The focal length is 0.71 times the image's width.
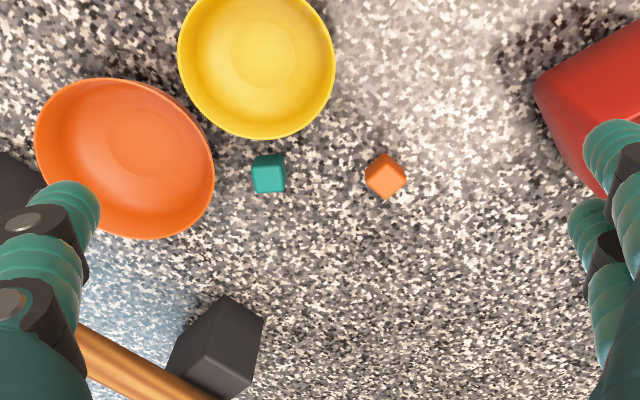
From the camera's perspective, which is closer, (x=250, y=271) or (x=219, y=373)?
(x=219, y=373)

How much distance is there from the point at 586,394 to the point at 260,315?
426 mm

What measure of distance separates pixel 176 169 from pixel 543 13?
0.34 metres

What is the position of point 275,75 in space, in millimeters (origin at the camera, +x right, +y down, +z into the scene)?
(-37, -104, 383)

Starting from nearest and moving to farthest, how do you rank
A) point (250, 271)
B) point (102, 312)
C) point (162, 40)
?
point (162, 40) < point (250, 271) < point (102, 312)

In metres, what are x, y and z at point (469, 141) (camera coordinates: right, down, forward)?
(0.135, -0.053, 0.414)

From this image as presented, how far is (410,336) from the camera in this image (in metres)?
0.54

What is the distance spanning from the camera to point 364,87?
0.39 meters

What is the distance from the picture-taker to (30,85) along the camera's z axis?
15.86 inches

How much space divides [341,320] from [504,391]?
241 mm

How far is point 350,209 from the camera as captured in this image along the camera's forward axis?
45.5 centimetres

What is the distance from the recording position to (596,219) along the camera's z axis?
11.9 centimetres

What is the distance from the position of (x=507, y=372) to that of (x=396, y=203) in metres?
0.29

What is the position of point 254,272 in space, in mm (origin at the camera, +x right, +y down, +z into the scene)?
(-72, 79, 501)

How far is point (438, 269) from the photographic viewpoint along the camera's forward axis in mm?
489

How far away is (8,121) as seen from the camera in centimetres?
42.1

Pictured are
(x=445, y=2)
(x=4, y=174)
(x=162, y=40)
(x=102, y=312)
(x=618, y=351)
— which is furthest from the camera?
(x=102, y=312)

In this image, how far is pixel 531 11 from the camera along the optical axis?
35.7cm

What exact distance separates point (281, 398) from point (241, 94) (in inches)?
16.43

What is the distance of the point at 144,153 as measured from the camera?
425 millimetres

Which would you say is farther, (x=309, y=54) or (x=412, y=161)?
(x=412, y=161)

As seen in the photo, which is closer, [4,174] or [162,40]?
[162,40]

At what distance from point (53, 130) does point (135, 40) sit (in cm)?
10.3
